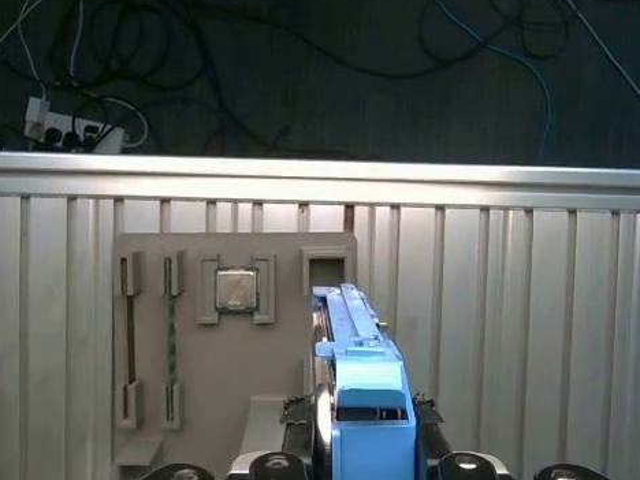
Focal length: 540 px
distance from camera to the grey tray seen at <231, 369>?
18.3 inches

Find the distance between the grey tray seen at <231, 369> and pixel <290, 41>.
38.9 inches

which one is more distant pixel <175, 430> or pixel <632, 18>
pixel <632, 18>

